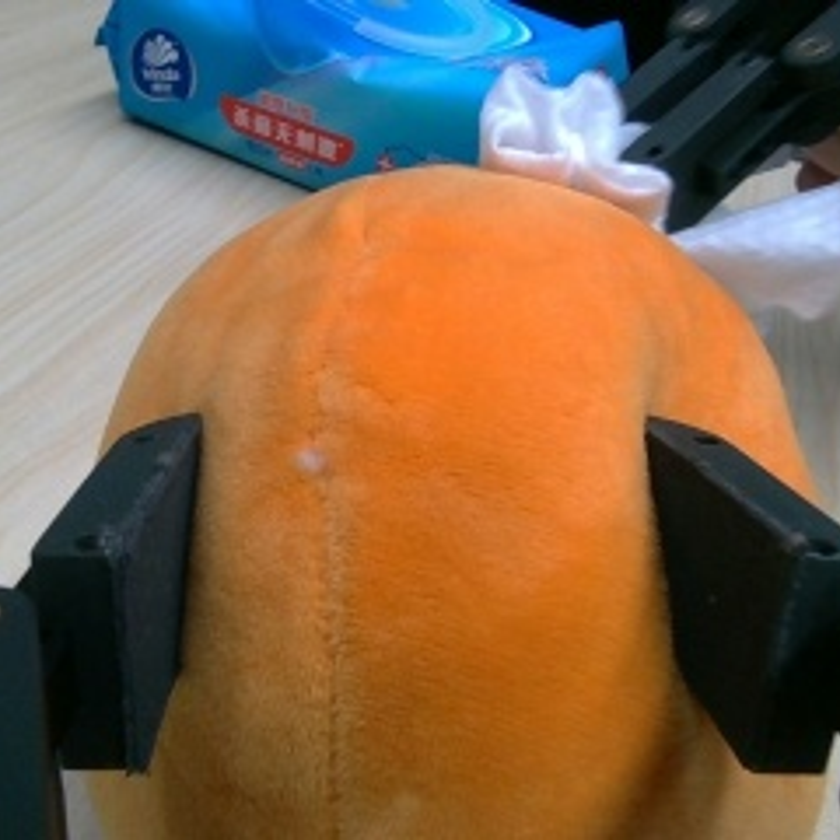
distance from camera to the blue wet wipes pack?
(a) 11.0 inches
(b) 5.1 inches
a
